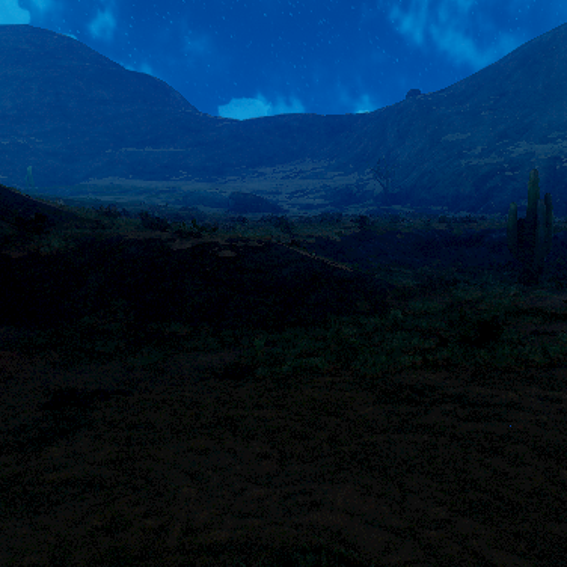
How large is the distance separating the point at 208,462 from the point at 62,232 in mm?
10124

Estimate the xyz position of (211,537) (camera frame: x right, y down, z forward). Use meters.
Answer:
(-0.30, 1.11, 2.09)

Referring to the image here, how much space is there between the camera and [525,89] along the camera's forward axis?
7419 centimetres

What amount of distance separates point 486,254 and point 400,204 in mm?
38997

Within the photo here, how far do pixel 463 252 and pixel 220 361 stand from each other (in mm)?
19739

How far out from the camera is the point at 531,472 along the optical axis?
2393 mm

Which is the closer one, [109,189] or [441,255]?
[441,255]

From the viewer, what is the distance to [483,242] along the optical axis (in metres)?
24.5

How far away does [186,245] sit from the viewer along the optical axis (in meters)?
11.6

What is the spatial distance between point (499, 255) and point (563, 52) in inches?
2829

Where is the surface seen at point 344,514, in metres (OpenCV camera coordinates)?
(0.29, 1.09, 2.20)

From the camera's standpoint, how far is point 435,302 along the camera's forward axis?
1134cm

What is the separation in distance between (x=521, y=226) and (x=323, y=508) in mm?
18019

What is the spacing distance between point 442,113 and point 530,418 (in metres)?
84.5

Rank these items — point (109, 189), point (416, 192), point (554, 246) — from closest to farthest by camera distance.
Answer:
1. point (554, 246)
2. point (416, 192)
3. point (109, 189)

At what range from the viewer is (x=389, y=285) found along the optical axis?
44.2ft

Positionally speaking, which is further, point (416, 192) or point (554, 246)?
point (416, 192)

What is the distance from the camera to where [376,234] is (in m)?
24.6

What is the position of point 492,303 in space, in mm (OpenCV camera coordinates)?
(4513, 451, 9939)

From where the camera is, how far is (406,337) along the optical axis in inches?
278

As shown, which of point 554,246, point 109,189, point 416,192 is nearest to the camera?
point 554,246

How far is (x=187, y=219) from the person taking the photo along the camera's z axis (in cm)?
3744
